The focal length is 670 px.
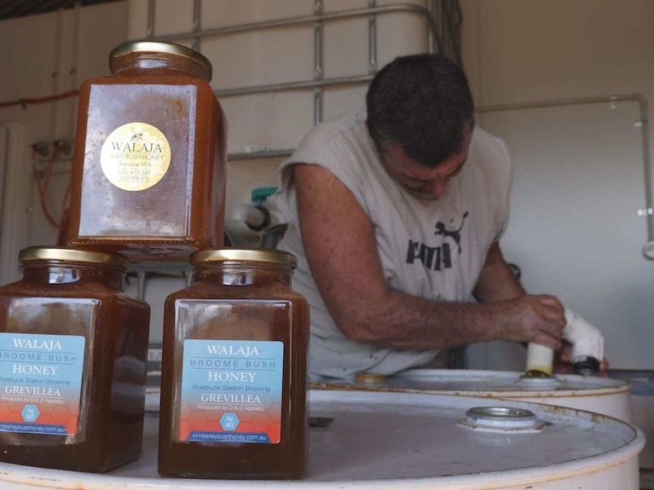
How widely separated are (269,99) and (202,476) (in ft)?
5.37

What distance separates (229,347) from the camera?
1.29 ft

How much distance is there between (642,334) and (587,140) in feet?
2.19

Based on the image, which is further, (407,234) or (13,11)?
(13,11)

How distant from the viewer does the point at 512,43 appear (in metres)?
2.40

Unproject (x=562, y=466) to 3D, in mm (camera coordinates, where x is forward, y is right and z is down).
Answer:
(403, 141, 133)

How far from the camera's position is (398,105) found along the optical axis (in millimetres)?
1206

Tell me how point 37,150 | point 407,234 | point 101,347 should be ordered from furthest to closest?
point 37,150 → point 407,234 → point 101,347

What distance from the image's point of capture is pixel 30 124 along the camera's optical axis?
2.97 metres

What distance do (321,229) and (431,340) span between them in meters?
0.30

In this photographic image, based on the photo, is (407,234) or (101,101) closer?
(101,101)

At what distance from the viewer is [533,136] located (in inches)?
91.6

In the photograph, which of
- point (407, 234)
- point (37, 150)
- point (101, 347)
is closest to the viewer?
point (101, 347)

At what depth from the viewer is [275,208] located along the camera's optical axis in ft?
5.71

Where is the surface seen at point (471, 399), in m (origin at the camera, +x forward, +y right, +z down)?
(0.73, 0.16, 0.17)

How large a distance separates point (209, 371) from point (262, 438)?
5 cm

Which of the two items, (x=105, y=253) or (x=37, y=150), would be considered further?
(x=37, y=150)

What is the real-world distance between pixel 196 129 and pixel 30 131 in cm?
282

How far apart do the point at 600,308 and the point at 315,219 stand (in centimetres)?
133

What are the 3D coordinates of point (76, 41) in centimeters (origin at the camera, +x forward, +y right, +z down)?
(296, -111, -90)

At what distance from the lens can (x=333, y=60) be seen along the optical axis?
1873 mm

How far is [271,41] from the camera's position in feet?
6.40

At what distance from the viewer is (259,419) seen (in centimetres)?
39
